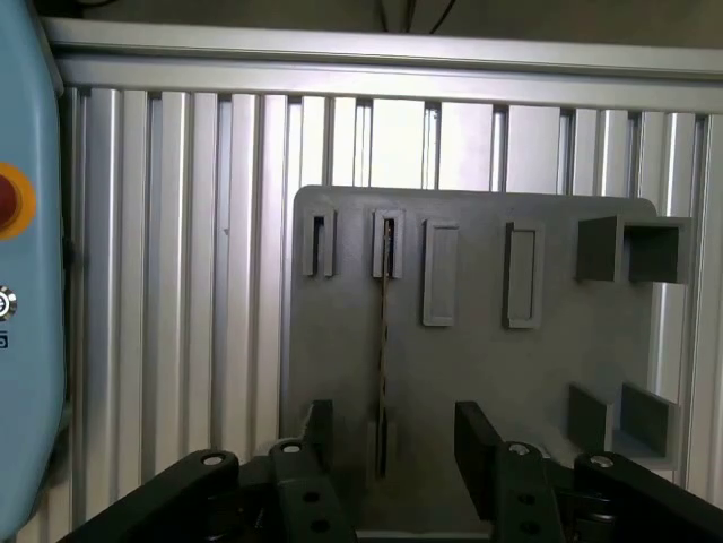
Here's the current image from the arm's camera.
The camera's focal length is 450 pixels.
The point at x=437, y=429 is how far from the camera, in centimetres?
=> 25 cm
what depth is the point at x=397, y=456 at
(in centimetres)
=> 25 cm
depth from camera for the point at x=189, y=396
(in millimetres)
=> 258 mm
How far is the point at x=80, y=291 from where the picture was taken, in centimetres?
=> 25 cm
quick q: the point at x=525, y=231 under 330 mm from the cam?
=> Yes
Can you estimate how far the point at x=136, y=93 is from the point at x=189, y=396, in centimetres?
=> 18 cm
